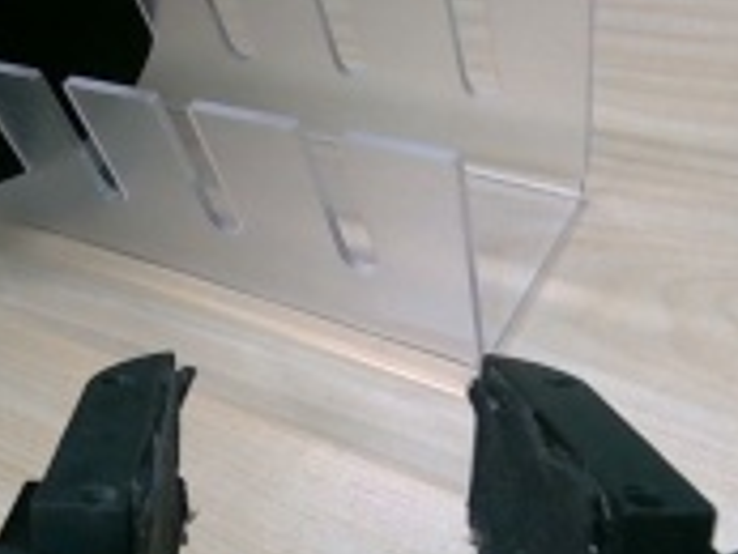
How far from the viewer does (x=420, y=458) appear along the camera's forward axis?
21.4cm

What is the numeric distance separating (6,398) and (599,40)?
209 millimetres

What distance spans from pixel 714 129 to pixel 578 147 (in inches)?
1.68

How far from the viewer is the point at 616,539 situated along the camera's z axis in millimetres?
74

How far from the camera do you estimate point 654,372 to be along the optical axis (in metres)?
0.220

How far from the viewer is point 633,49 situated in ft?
0.986

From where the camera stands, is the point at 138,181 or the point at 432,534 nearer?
the point at 432,534

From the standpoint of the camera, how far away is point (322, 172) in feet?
0.658

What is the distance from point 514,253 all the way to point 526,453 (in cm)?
16.4

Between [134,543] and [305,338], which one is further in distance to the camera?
[305,338]

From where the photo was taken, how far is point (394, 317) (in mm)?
231

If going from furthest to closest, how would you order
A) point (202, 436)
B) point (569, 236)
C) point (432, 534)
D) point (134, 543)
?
point (569, 236) > point (202, 436) > point (432, 534) > point (134, 543)

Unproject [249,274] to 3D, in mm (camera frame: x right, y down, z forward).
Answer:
(-33, 0, 249)

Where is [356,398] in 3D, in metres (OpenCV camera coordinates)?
(-0.004, 0.030, 0.229)

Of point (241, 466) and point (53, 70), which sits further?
point (53, 70)

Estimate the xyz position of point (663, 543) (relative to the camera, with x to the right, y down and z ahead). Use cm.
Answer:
(2.3, 2.1, 7.4)

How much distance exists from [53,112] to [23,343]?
0.230 ft

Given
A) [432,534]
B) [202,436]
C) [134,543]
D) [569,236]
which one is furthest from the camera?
[569,236]

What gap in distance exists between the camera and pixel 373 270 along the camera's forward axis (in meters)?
0.219

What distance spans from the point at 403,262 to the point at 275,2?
9.1 cm

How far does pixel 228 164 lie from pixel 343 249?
0.033m

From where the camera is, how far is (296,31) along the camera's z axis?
0.263 meters

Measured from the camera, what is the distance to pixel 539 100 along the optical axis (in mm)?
248
